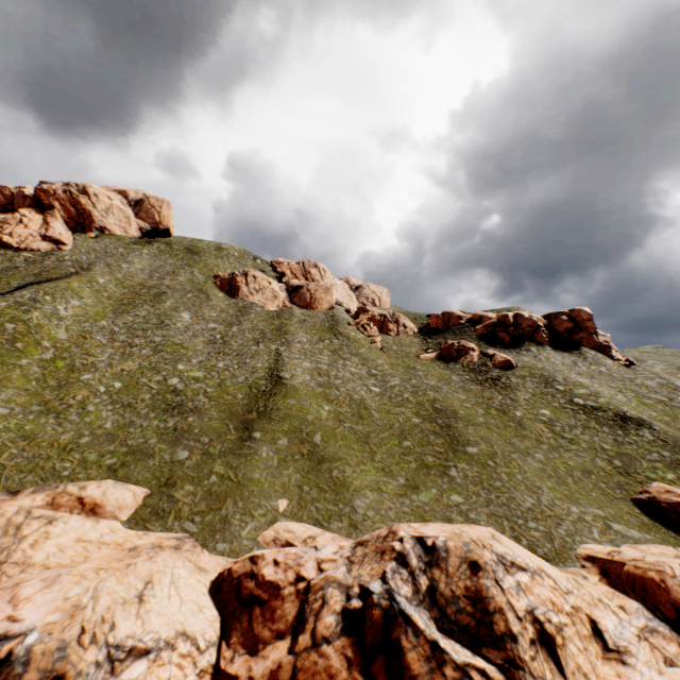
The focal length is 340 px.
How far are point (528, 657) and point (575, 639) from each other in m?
3.29

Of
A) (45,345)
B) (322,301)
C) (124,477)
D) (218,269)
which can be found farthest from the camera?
(218,269)

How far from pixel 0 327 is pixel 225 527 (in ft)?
120

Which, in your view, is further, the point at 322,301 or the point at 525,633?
the point at 322,301

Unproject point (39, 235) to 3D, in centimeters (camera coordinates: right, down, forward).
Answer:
(-5816, -2028, 6588)

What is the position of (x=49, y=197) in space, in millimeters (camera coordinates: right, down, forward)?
(-59614, -29317, 69750)

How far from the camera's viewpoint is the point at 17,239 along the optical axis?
209ft

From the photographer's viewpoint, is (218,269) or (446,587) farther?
(218,269)

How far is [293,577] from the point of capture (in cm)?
1642

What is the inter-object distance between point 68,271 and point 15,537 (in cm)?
5480

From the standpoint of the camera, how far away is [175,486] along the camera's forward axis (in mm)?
26375

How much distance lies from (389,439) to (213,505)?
17654 millimetres

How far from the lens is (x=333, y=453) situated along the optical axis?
31438 mm

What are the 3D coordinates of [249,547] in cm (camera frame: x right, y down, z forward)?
(-590, 1350, 2209)

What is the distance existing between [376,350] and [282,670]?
4583cm

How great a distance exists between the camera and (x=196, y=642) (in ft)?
47.4

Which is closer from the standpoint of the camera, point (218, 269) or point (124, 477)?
point (124, 477)

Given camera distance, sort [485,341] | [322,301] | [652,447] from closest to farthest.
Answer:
[652,447]
[485,341]
[322,301]

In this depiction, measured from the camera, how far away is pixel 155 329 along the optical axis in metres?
49.3

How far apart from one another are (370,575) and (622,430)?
122 feet

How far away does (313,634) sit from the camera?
13.9 m

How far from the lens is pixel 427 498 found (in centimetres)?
2722

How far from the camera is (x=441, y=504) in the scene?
2667 centimetres
